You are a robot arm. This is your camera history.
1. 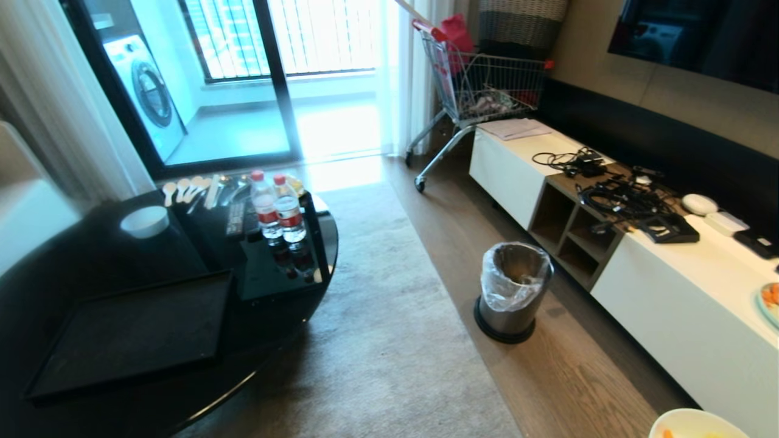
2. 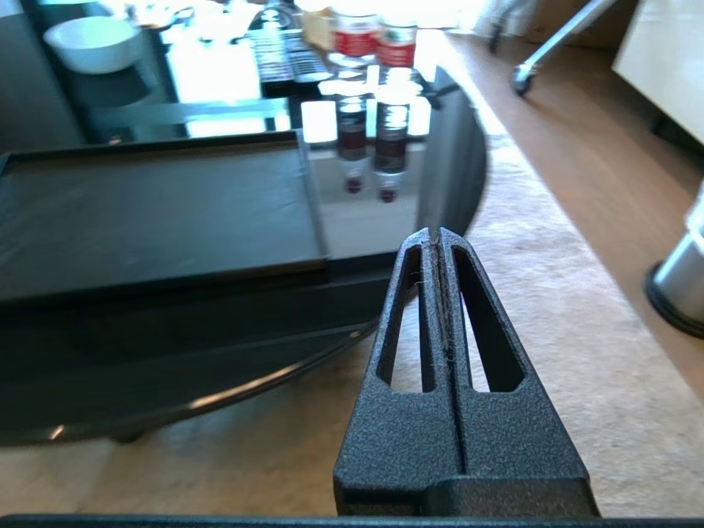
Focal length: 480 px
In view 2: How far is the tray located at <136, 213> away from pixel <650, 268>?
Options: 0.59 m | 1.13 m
1.13 m
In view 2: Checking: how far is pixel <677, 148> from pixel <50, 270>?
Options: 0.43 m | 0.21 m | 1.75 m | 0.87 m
1.75 m
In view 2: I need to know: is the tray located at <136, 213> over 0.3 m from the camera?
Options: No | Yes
Yes
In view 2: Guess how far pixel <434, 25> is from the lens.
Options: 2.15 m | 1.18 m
2.15 m
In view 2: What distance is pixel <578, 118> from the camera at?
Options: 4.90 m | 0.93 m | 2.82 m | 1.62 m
1.62 m
